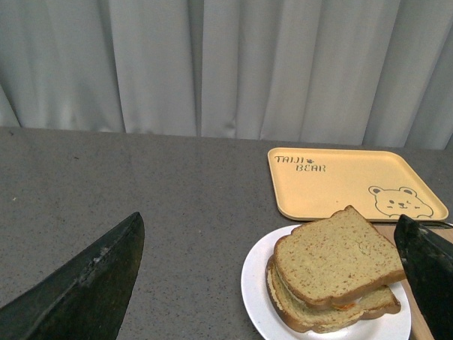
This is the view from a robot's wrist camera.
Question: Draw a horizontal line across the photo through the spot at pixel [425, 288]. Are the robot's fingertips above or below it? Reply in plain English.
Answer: In the photo, the robot's fingertips are above the spot at pixel [425, 288].

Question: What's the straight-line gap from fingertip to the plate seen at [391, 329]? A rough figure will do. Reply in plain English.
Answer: The plate seen at [391, 329] sits 0.32m from the gripper's fingertips.

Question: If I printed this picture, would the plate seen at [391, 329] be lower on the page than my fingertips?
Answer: Yes.

